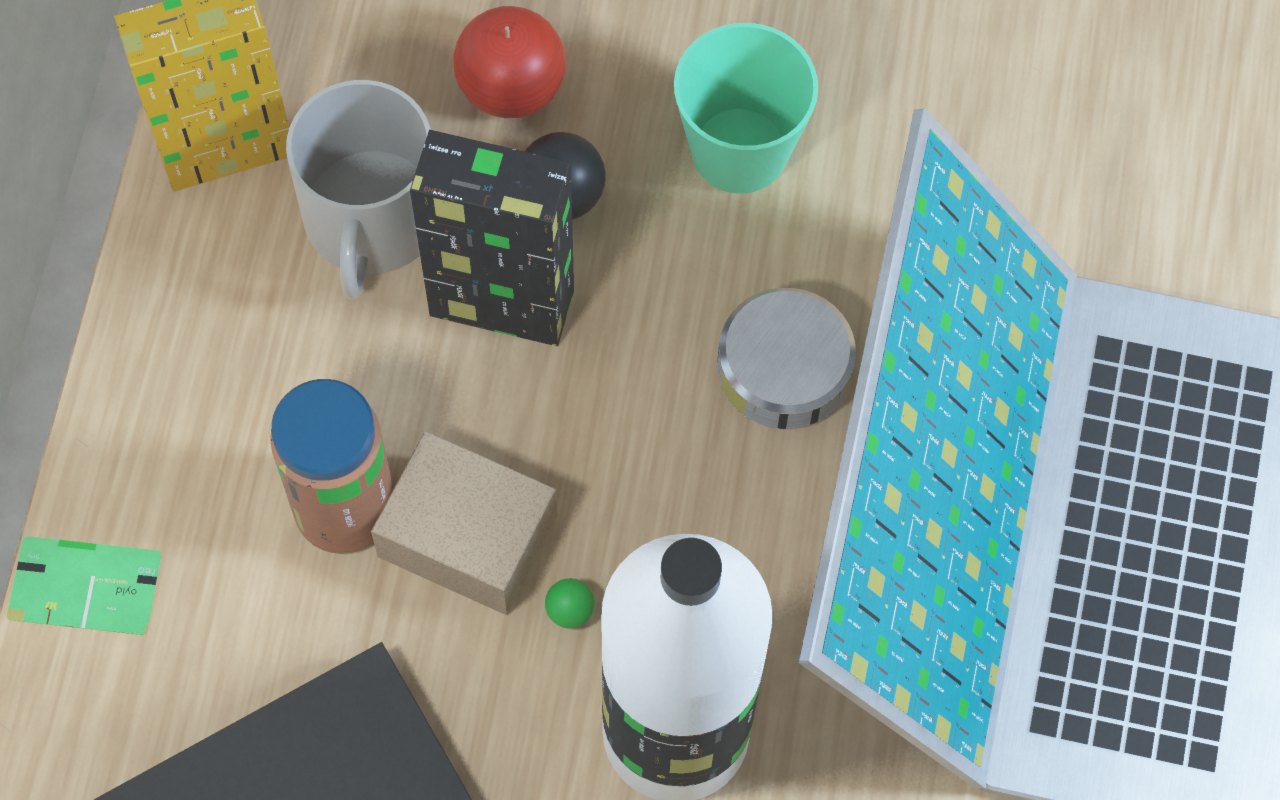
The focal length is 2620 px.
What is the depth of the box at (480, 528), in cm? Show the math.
Real size ≈ 9.5 cm
Edges: (393, 489), (537, 554)
Apparent size = √((537 - 393)² + (554 - 489)²) = 158 px
Distance = focal length × real size / apparent size = 2620 × 9.5 / 158 = 157.5 cm
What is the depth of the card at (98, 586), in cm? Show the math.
Real size ≈ 8.5 cm
Edges: (15, 577), (153, 593)
Apparent size = √((153 - 15)² + (593 - 577)²) = 139 px
Distance = focal length × real size / apparent size = 2620 × 8.5 / 139 = 160.2 cm
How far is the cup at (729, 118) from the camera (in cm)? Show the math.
Real size ≈ 10.4 cm
Edges: (701, 174), (775, 29)
Apparent size = √((775 - 701)² + (174 - 29)²) = 163 px
Distance = focal length × real size / apparent size = 2620 × 10.4 / 163 = 167.2 cm
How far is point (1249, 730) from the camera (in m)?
1.55
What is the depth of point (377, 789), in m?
1.51
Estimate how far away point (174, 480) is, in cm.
161.9
